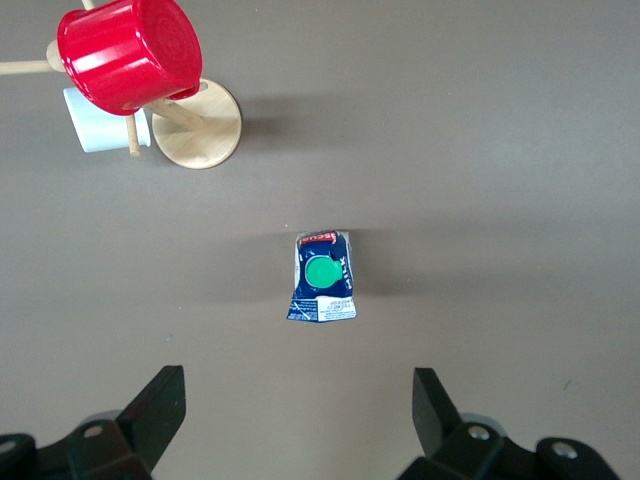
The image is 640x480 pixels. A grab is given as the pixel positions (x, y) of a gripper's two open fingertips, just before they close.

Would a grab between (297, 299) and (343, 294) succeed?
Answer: No

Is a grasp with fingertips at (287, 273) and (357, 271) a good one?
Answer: Yes

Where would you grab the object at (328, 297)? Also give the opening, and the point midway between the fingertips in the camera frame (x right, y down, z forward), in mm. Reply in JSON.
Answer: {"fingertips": [[285, 278], [358, 269]], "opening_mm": 77, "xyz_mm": [-2, 31, 411]}

